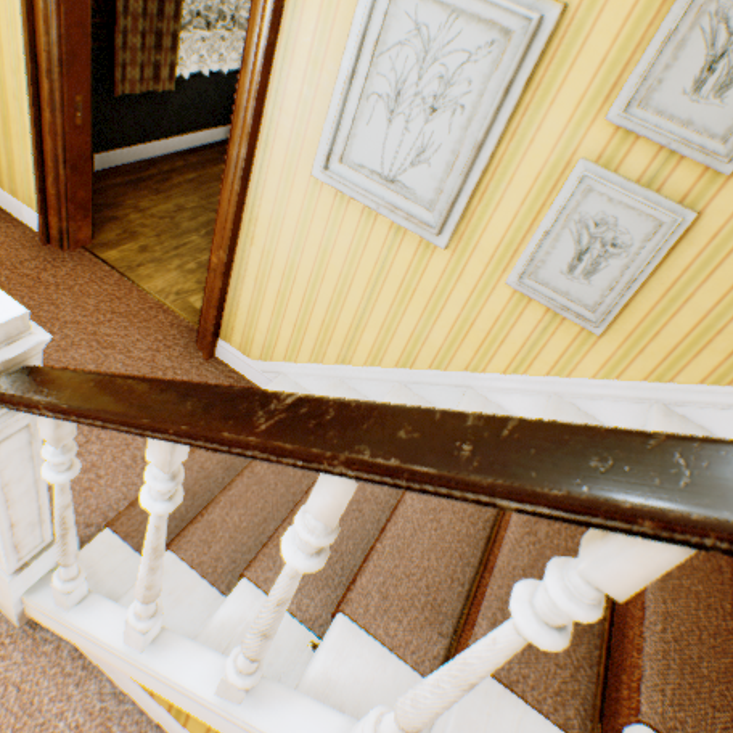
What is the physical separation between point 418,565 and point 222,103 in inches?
217

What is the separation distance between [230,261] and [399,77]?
1.44 metres

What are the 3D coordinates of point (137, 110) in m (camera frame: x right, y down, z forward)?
(-2.18, -2.45, 4.60)

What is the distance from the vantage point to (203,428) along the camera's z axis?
85 cm

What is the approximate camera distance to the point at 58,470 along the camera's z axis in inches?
53.0

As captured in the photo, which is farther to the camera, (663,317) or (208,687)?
(663,317)

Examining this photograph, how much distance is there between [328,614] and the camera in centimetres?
190

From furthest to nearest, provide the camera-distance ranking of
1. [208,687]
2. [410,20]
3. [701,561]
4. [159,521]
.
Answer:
1. [410,20]
2. [701,561]
3. [208,687]
4. [159,521]

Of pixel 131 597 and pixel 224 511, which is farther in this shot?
pixel 224 511

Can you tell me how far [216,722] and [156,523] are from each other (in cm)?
75

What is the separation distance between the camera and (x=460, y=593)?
73.3 inches

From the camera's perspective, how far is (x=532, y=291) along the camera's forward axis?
222 centimetres

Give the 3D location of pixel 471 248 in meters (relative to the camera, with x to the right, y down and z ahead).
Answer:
(0.47, -0.54, 2.28)

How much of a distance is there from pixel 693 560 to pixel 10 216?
4.67 meters

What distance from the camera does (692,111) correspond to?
1671 millimetres

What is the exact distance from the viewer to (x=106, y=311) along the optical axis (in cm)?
347

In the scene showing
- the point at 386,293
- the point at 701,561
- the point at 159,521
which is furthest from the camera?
the point at 386,293

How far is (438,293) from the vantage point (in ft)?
8.13

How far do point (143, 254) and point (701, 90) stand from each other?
373 centimetres

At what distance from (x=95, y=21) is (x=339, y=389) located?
356cm

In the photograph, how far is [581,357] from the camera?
7.60ft

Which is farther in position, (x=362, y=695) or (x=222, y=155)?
(x=222, y=155)

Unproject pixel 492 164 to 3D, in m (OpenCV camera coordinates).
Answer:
(0.51, -0.83, 2.05)
